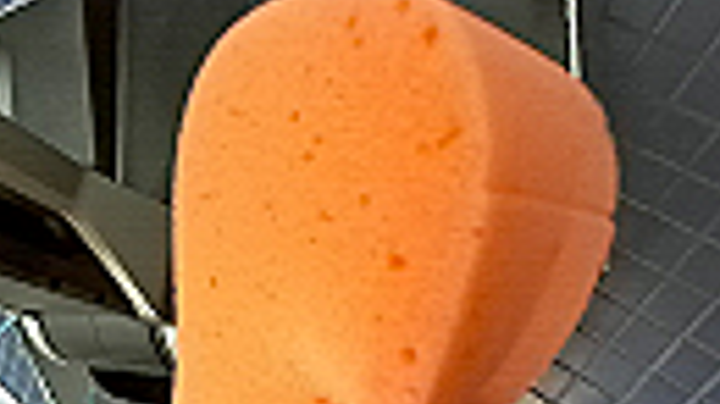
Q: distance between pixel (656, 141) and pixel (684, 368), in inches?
10.5 inches
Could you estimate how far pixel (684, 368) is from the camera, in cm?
59.4 centimeters
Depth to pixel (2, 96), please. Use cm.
50.3 centimeters
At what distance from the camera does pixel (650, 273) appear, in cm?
58.8 centimeters
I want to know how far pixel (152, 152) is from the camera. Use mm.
467 millimeters
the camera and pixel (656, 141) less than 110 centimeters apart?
yes
